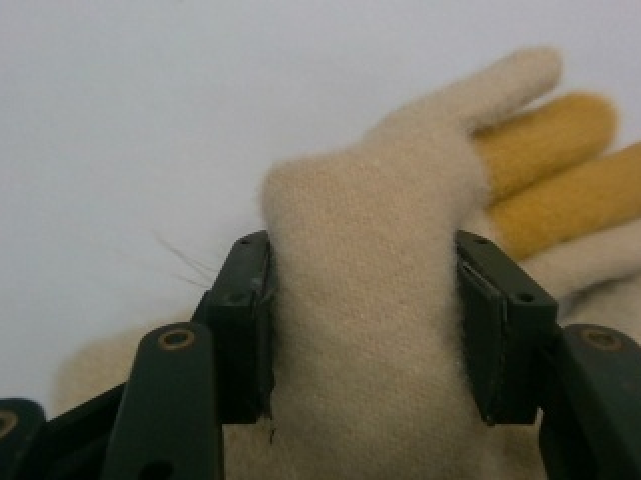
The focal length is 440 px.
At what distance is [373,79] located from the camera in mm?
166

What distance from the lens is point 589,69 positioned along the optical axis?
16.3cm

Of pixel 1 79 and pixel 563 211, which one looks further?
pixel 1 79

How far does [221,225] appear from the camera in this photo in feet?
0.459

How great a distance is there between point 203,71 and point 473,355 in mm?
148

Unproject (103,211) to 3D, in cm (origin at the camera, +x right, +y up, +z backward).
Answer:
(-7.3, 1.0, -14.5)

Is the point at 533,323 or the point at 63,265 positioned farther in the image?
the point at 63,265

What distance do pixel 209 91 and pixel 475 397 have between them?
0.468 ft

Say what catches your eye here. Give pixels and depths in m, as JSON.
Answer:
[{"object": "cream glove", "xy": [379, 331], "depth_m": 0.081}]

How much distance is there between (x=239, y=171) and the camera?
0.149m

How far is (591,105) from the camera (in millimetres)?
124

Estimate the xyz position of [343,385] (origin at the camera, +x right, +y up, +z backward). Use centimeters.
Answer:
(0.4, -2.6, -7.9)

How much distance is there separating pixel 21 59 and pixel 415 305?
19.6 centimetres

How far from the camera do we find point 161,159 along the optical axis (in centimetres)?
15.4

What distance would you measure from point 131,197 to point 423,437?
11.9 centimetres

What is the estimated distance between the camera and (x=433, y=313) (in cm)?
8.3

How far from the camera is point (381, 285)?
84mm

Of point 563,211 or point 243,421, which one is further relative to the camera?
point 563,211
